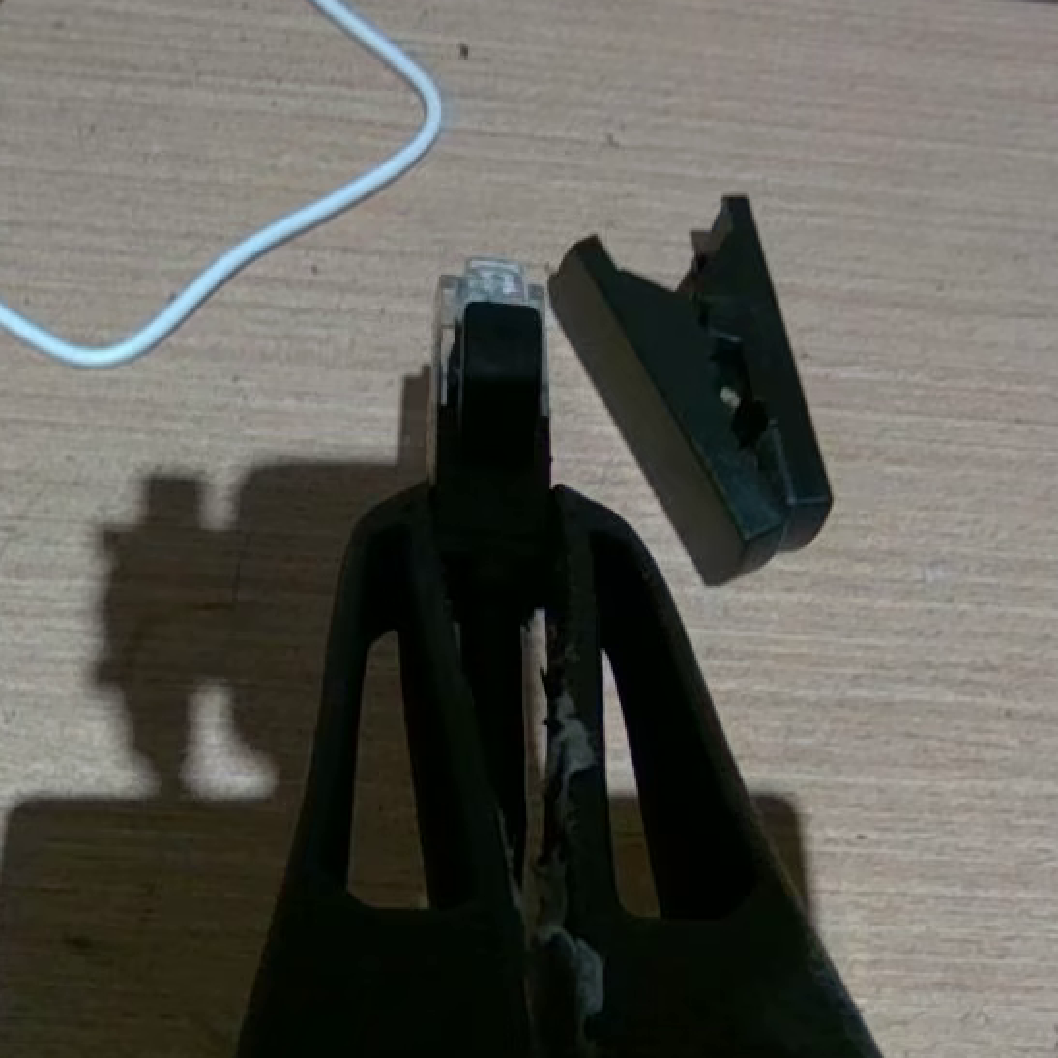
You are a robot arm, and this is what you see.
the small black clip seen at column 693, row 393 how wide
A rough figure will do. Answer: Something like 3 centimeters.
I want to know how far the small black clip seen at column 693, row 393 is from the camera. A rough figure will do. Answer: That's 18 centimeters.
